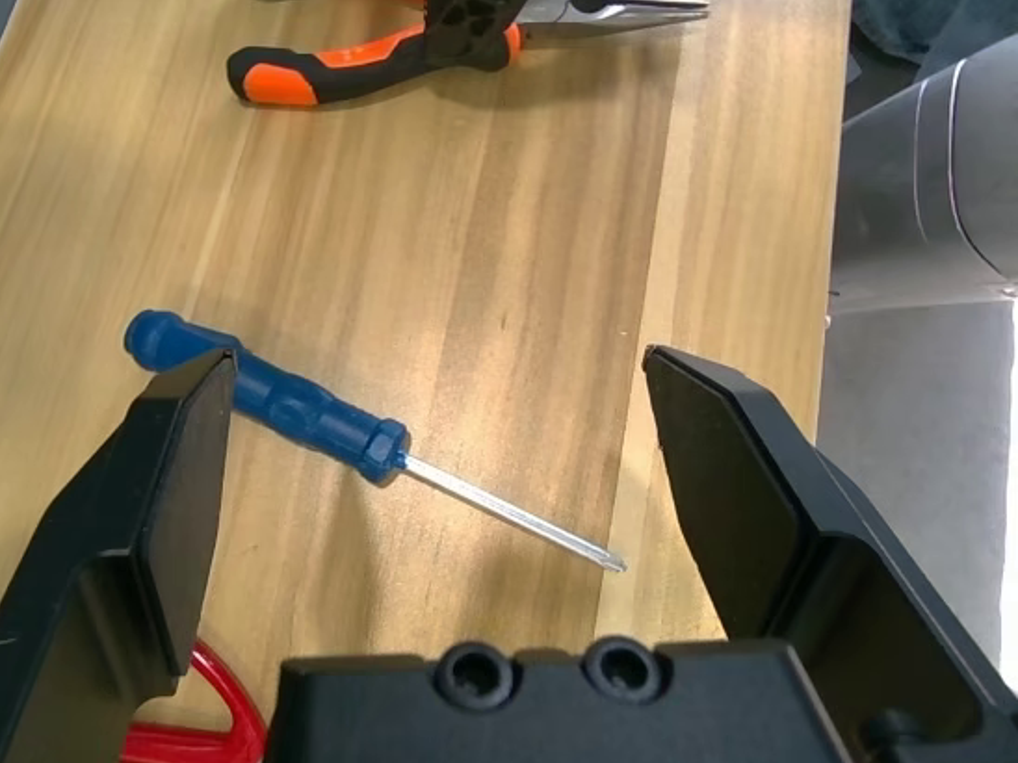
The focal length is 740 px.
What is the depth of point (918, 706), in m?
0.072
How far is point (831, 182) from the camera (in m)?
0.239
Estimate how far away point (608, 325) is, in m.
0.227
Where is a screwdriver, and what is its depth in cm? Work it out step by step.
Location: (281, 400)
Endpoints: (130, 323), (623, 569)
Span in the image = √((623 - 130)² + (569 - 323)²) = 551 px
True span ≈ 15.8 cm
Depth = focal length · true span / span in the image = 740 · 15.8 / 551 = 21.2 cm
